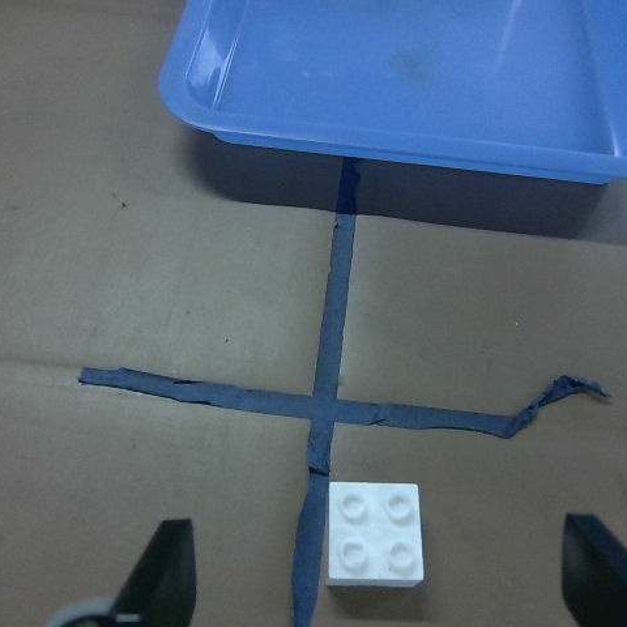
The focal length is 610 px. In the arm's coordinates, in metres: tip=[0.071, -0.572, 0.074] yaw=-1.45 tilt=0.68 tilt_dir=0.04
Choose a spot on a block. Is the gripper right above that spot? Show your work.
Block: pixel (376, 536)
Going straight down, the gripper lands at: (358, 567)
Gap right in the image ≈ 0.006 m
Gap up in the image ≈ 0.010 m
Image right, in the arm's axes = (cos(yaw), sin(yaw)) = (cos(-1.45), sin(-1.45)) = (0.121, -0.993)
Image up, in the arm's axes = (-sin(yaw), cos(yaw)) = (0.993, 0.121)
Move = gap right * image right + gap up * image up = 0.006 * (0.121, -0.993) + 0.010 * (0.993, 0.121) = (0.011, -0.005) m
Goal = tip + move = (0.071, -0.572) + (0.011, -0.005) = (0.082, -0.577) m
Distance to move = sqrt(0.011^2 + (-0.005)^2) = 0.012 m
Lined up (within 0.02 m)? 0.012 < 0.02, so yes
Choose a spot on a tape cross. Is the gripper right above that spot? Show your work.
Tape cross: pixel (325, 412)
Going straight down, the gripper lands at: (358, 567)
Gap right in the image ≈ -0.009 m
Gap up in the image ≈ 0.064 m
Image right, in the arm's axes = (cos(yaw), sin(yaw)) = (cos(-1.45), sin(-1.45)) = (0.121, -0.993)
Image up, in the arm's axes = (-sin(yaw), cos(yaw)) = (0.993, 0.121)
Move = gap right * image right + gap up * image up = -0.009 * (0.121, -0.993) + 0.064 * (0.993, 0.121) = (0.062, 0.017) m
Goal = tip + move = (0.071, -0.572) + (0.062, 0.017) = (0.133, -0.555) m
Distance to move = sqrt(0.062^2 + 0.017^2) = 0.064 m
Lined up (within 0.02 m)? 0.064 >= 0.02, so no
